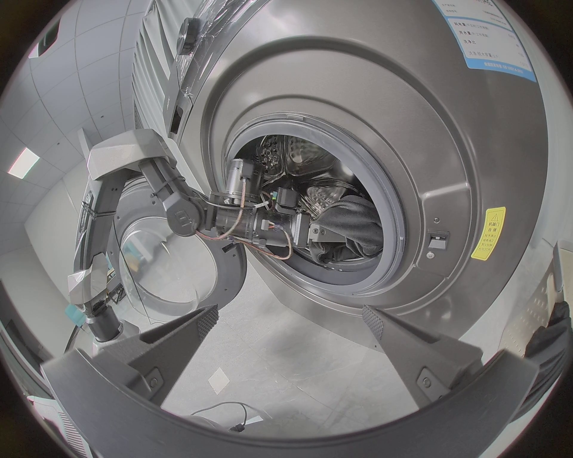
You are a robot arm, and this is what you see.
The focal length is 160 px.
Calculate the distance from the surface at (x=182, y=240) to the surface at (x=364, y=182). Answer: 0.402 metres
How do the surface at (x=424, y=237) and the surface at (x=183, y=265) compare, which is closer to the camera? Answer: the surface at (x=424, y=237)
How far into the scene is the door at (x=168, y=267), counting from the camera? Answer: 0.369 metres
